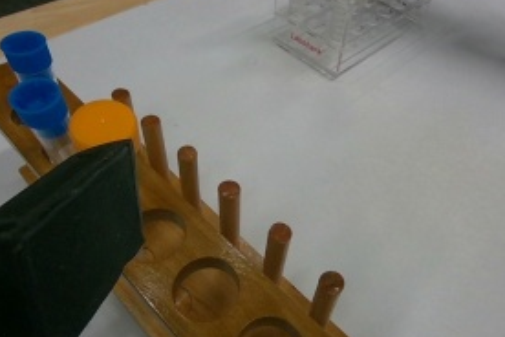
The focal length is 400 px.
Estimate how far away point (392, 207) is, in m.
0.270
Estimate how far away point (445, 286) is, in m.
0.235
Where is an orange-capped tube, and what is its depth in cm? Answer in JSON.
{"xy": [103, 123], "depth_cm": 12.9}
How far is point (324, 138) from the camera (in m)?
0.308
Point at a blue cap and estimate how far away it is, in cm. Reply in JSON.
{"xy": [24, 44], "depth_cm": 16.1}
